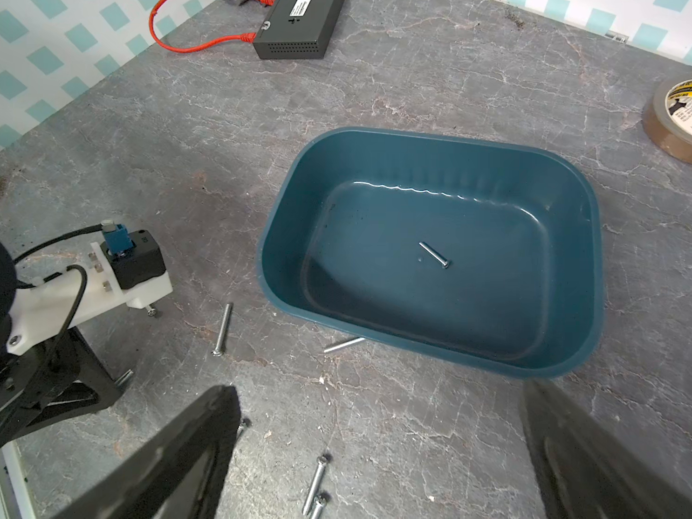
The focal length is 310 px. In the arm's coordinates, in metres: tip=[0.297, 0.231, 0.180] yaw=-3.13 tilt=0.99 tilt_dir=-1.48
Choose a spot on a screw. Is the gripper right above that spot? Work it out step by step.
Screw: at (222, 333)
Going straight down, the gripper lands at: (406, 418)
Offset right in the image: about -0.165 m
Offset up in the image: about 0.062 m
Image right, in the arm's axes = (cos(yaw), sin(yaw)) = (cos(-3.13), sin(-3.13)) = (-1.000, -0.012)
Image up, in the arm's axes = (-sin(yaw), cos(yaw)) = (0.012, -1.000)
Move = offset right * image right + offset up * image up = -0.165 * (-1.000, -0.012) + 0.062 * (0.012, -1.000) = (0.166, -0.060) m
Target = tip + move = (0.297, 0.231) + (0.166, -0.060) = (0.463, 0.171) m
Distance to move = sqrt(0.166^2 + (-0.060)^2) = 0.177 m
Lined up (within 0.02 m)? 0.177 >= 0.02, so no
